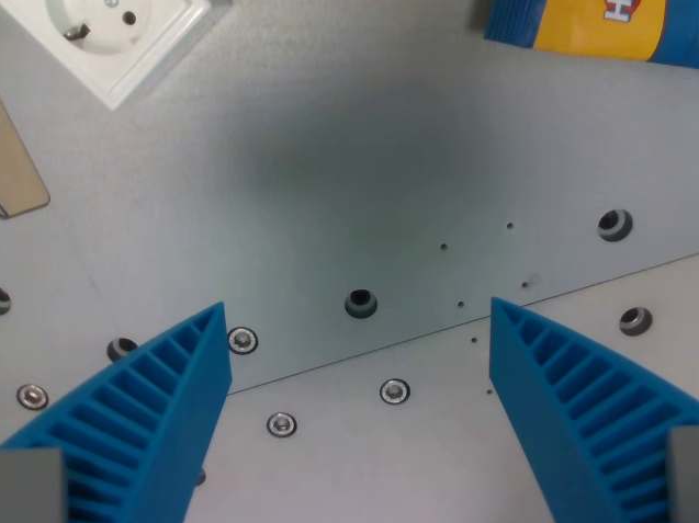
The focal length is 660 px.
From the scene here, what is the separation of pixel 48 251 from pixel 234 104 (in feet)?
0.41

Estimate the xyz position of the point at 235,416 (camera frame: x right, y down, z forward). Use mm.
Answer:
(-68, 93, 397)

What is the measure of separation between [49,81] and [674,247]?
32.5 centimetres

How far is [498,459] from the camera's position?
41.6cm

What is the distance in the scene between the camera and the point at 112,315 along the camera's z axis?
367 mm

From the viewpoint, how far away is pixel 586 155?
33.8cm

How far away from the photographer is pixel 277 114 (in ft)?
1.07

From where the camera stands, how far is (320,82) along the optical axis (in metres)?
0.32

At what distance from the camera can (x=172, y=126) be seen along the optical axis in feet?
1.07

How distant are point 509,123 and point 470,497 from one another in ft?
0.79

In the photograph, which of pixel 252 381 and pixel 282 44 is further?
pixel 252 381

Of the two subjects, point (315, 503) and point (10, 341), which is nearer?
point (10, 341)

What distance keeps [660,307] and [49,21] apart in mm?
335

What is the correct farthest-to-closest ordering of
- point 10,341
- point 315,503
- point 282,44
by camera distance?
point 315,503 → point 10,341 → point 282,44

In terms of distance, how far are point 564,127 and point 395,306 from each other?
0.13m

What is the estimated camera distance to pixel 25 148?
1.075ft

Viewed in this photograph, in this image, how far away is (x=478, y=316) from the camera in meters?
0.37

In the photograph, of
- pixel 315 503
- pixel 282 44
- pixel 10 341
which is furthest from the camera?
pixel 315 503

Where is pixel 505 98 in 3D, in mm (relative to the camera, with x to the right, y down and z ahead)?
(75, -79, 325)

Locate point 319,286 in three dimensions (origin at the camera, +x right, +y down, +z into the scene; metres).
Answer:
(-0.016, 0.014, 0.364)

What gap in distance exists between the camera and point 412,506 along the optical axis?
1.409 ft

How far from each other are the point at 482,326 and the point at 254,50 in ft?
0.63
